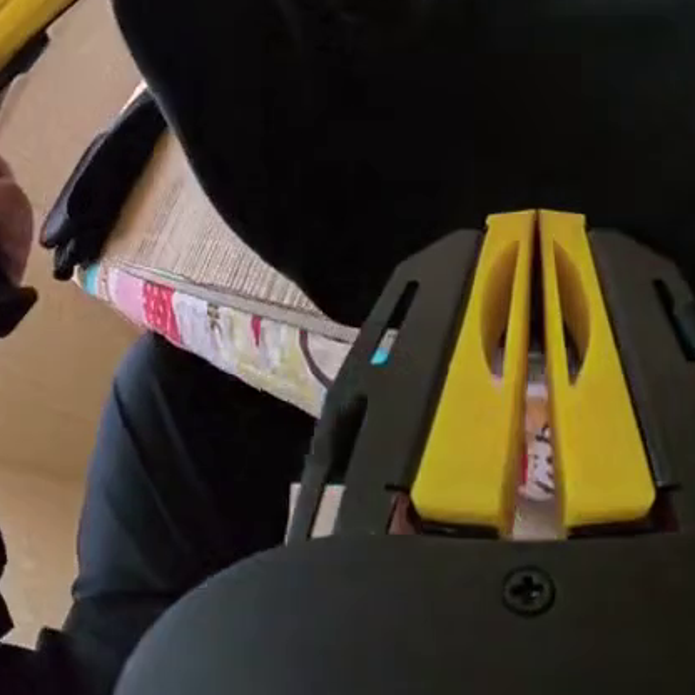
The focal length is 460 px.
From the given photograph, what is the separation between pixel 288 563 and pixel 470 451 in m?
0.031

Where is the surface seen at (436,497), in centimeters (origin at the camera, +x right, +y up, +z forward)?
(1.2, -2.2, 6.7)

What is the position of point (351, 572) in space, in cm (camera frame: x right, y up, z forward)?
(-0.1, -2.8, 5.7)

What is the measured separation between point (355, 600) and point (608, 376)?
0.052 meters

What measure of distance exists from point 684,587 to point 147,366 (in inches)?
18.09

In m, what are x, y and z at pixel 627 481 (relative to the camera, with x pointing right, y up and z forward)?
(0.038, -0.021, 0.059)

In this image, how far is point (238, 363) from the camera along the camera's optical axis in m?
0.332

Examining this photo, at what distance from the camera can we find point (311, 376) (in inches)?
10.60

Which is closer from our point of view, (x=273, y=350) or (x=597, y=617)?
(x=597, y=617)

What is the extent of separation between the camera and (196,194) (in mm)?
429

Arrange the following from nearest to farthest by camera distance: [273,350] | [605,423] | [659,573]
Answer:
[659,573], [605,423], [273,350]

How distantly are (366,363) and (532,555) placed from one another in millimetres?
44

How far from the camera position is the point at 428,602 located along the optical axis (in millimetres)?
52

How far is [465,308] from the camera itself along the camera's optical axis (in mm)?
90

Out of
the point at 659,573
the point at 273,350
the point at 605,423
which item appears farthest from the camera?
the point at 273,350

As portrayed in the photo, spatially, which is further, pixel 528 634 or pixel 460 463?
pixel 460 463

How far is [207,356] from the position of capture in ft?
1.224

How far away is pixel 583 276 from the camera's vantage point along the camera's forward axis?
8.5cm

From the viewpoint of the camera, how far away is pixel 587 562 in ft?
0.159

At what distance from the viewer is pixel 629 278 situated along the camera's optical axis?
0.263 ft

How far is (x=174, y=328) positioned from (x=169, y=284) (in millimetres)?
36
